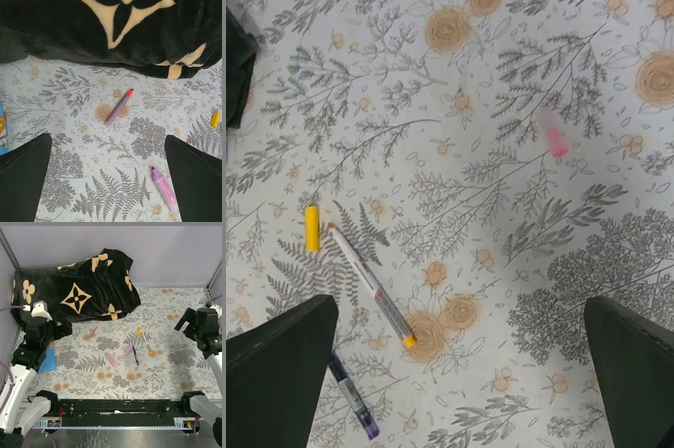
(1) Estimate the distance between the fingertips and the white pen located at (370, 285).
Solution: 251 millimeters
